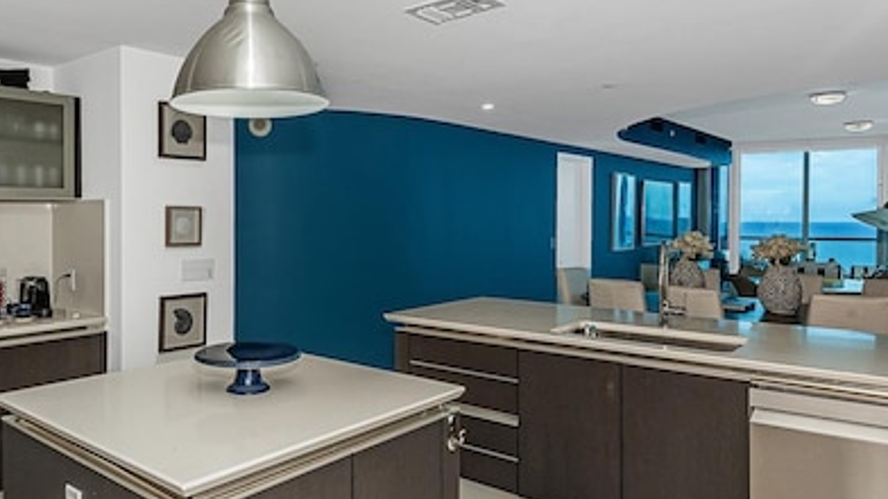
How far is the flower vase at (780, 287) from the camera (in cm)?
408.6
